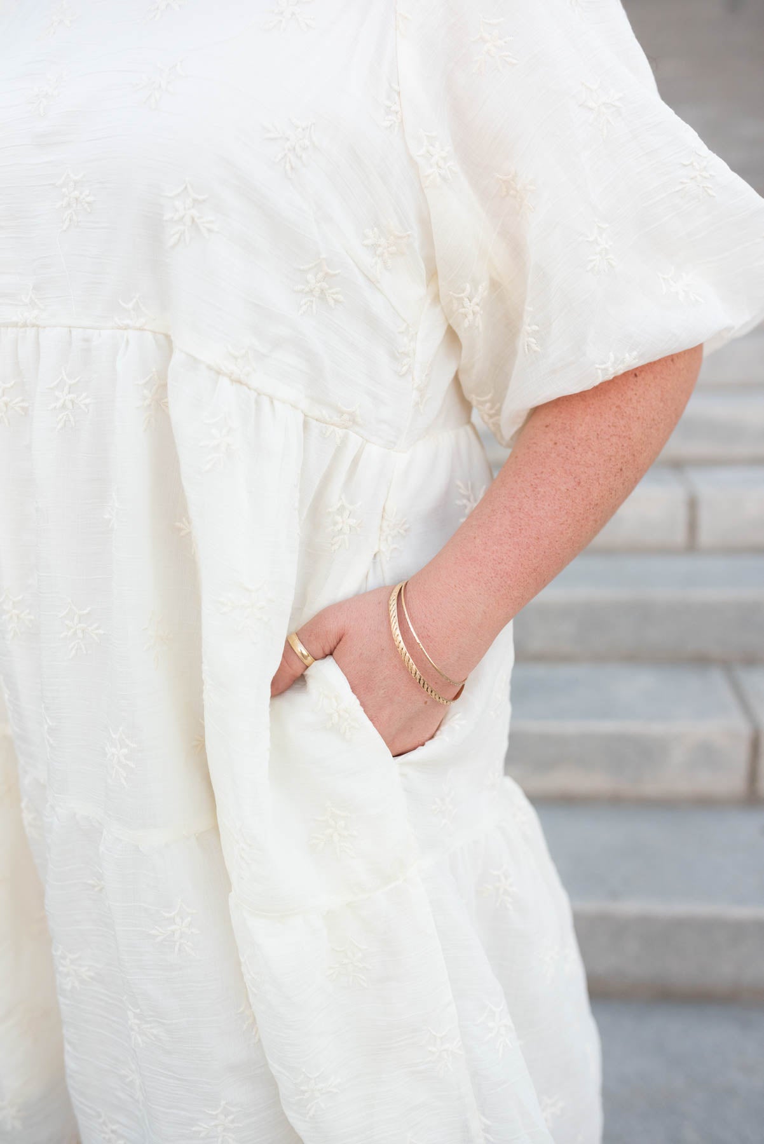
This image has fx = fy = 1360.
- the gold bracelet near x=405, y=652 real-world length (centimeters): 6.4
